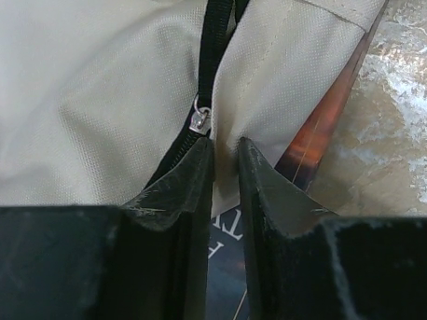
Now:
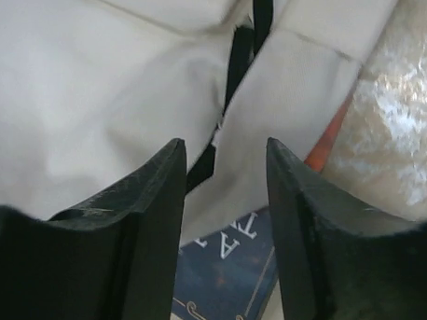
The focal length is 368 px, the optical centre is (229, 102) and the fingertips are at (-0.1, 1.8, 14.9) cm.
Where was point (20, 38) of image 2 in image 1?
out of view
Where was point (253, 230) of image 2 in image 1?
[239, 232]
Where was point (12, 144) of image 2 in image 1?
out of view
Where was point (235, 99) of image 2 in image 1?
[219, 75]
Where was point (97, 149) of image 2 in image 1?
[55, 135]
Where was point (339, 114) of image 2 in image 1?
[338, 92]
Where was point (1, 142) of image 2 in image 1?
out of view
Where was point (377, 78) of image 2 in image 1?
[388, 52]
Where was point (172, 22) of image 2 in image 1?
out of view
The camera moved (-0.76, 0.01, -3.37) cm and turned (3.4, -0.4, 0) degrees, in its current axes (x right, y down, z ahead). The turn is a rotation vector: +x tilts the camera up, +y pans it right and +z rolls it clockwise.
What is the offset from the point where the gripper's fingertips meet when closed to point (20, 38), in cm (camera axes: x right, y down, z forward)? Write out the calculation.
Match in image 1: out of view, so can't triangulate
Depth by eye ≈ 25.9 cm
Right of the camera = (x − centre x) × depth / focal length = (20 − 229) × 25.9 / 368 = -14.7 cm
Down from the camera = (y − centre y) × depth / focal length = (38 − 102) × 25.9 / 368 = -4.5 cm
Offset = (right, down, depth) − fingertips = (-14.7, -4.5, 25.9) − (-0.1, 1.8, 14.9) = (-14.6, -6.3, 11.0) cm
Is that point where the fingertips would close? no
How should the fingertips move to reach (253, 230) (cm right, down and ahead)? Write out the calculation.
Match in image 1: (239, 232)
Lens distortion: small
With the camera's turn undone = (239, 232) rotated by (-3.4, 0.4, 0) degrees = (242, 257)
Parallax in y = 257 − 230 = 27 px
Pixels from centre = 257 − 102 = 155 px
Depth = (focal length × move down − pixels from centre × move ahead) / parallax = (368 × 0.01 − 155 × (-3.37)) / 27 = (3.68 − (-522.35)) / 27 = 526.03 / 27 = 19.5 cm
Right of the camera = (x − centre x) × depth / focal length = (253 − 229) × 19.5 / 368 = 1.3 cm
Down from the camera = (y − centre y) × depth / focal length = (230 − 102) × 19.5 / 368 = 6.8 cm
Offset = (right, down, depth) − fingertips = (1.3, 6.8, 19.5) − (-0.1, 1.8, 14.9) = (1.4, 5.0, 4.6) cm
Is that point where the fingertips would close? no
